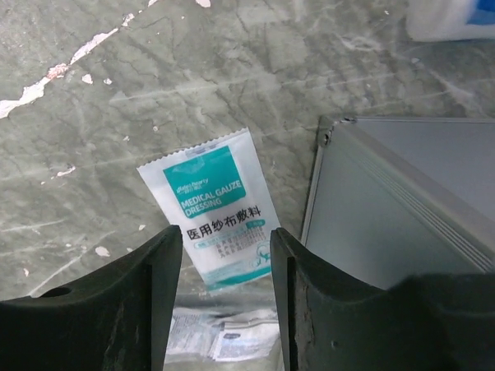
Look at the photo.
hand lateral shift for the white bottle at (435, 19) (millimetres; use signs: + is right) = 79
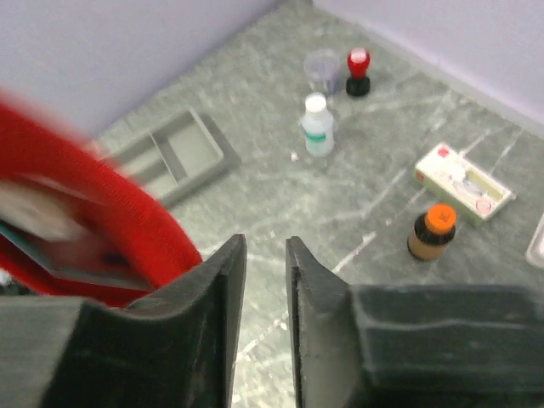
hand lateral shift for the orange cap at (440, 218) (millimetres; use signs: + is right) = 177
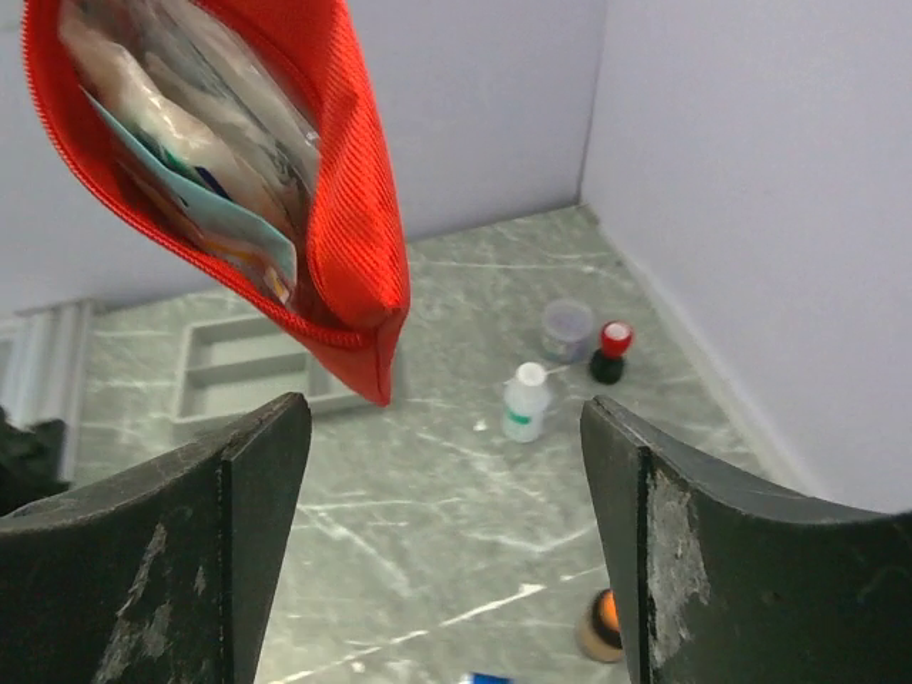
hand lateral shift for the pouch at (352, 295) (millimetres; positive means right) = -22
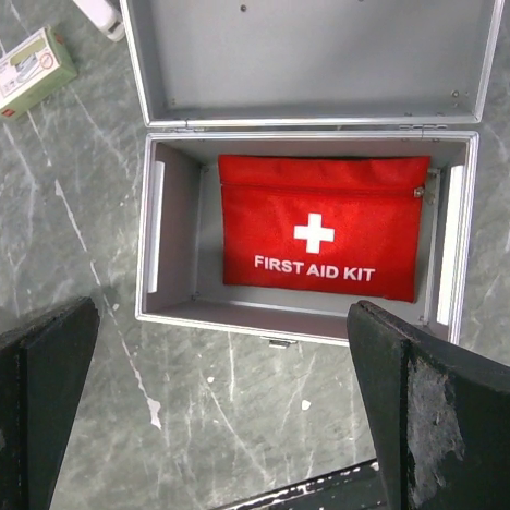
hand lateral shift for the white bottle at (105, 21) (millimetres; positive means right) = -144
